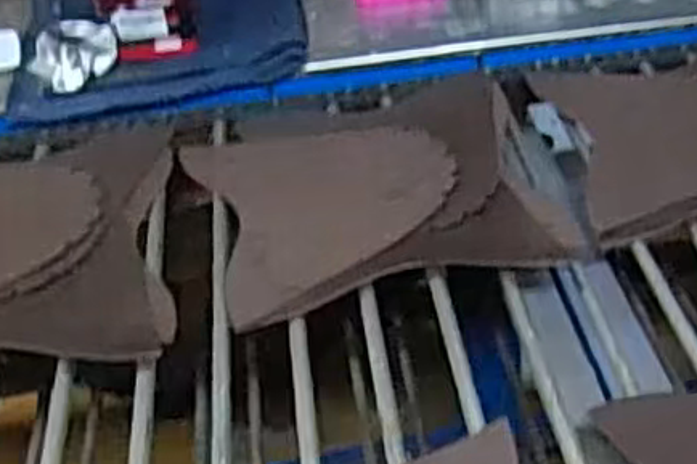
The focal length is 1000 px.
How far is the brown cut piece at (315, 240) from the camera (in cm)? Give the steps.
Opposite edges: (232, 249), (457, 179)
True span ≈ 21.1 cm
Apparent span = sqrt((457 - 232)^2 + (249 - 179)^2) = 236 px
Distance = focal length * true span / apparent span = 1000 * 21.1 / 236 = 89.4 cm
